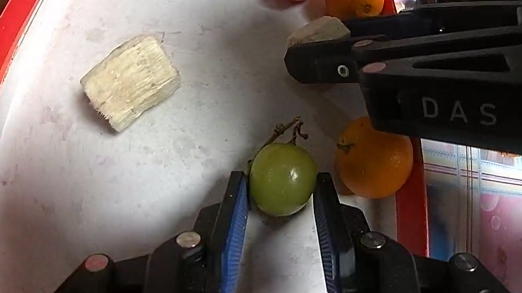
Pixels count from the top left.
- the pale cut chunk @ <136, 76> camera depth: 11 cm
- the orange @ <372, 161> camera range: 11 cm
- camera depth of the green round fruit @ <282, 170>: 11 cm
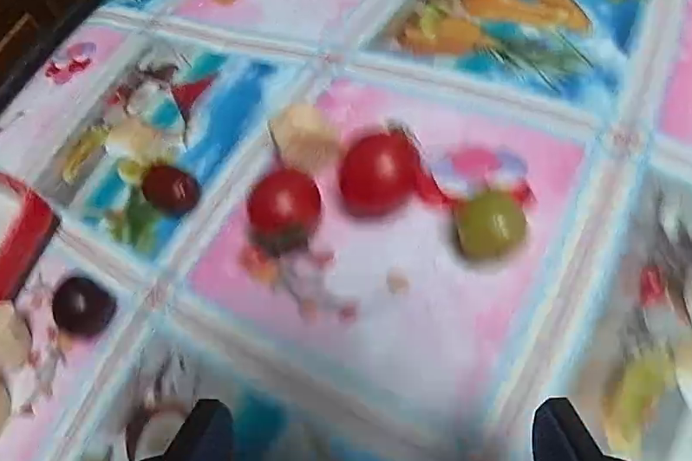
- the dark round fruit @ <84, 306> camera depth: 19 cm
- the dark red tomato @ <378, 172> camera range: 18 cm
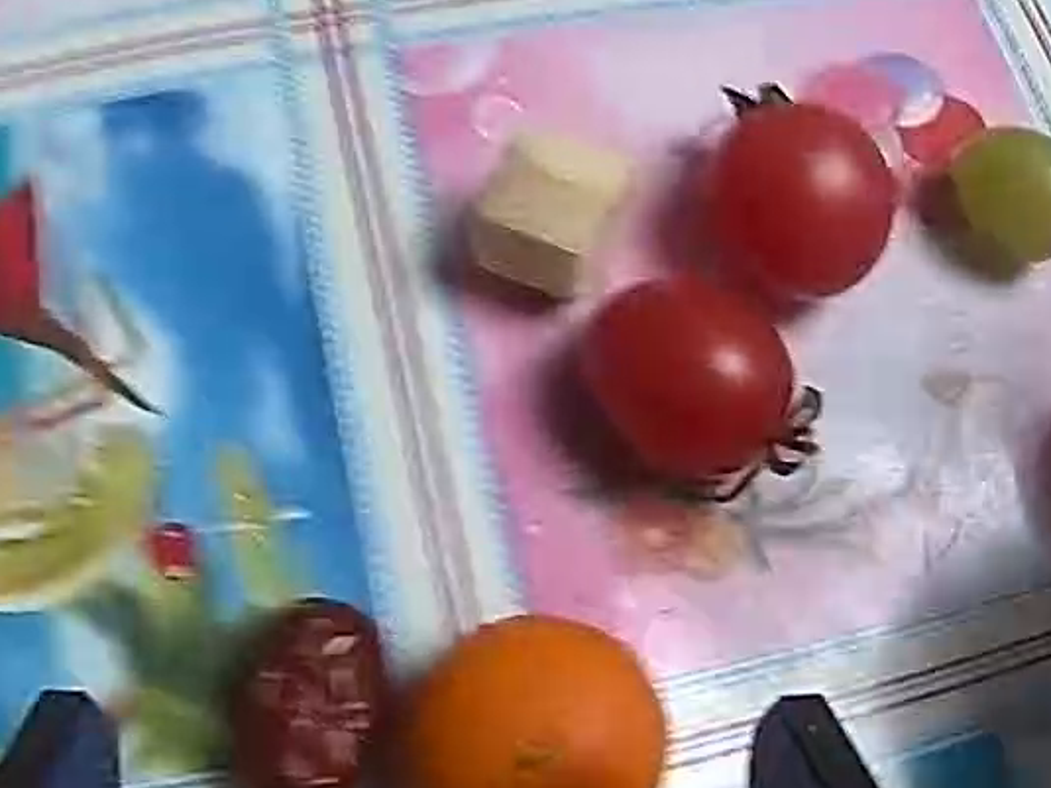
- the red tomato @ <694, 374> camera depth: 17 cm
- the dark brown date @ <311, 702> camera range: 16 cm
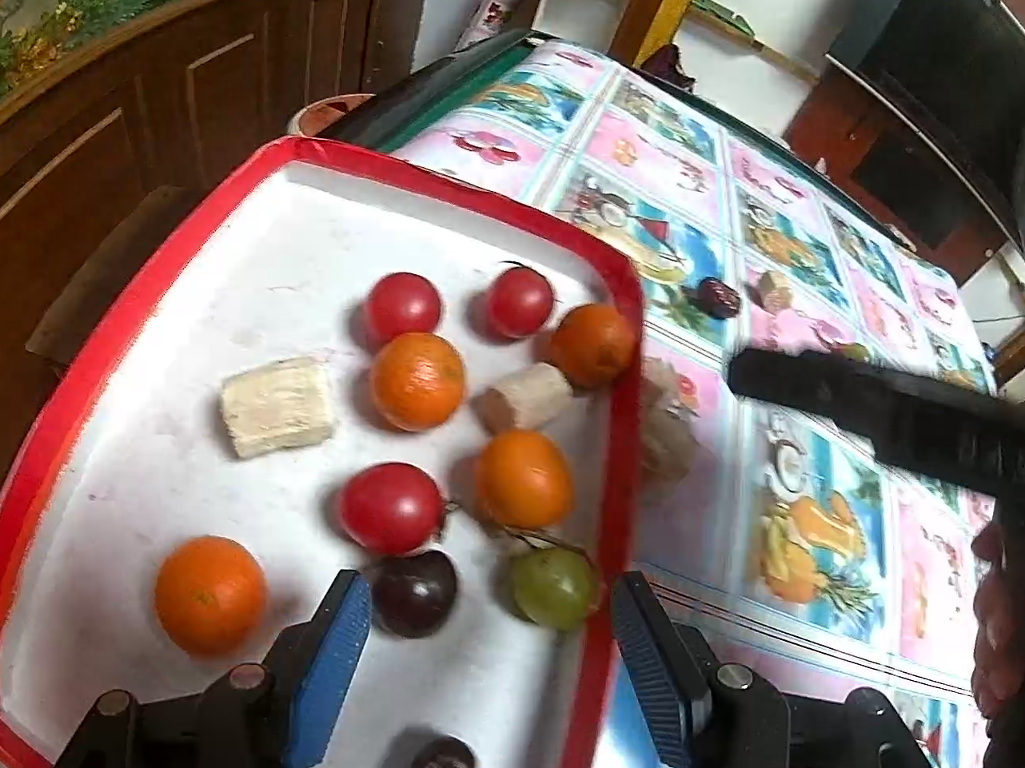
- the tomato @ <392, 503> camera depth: 14 cm
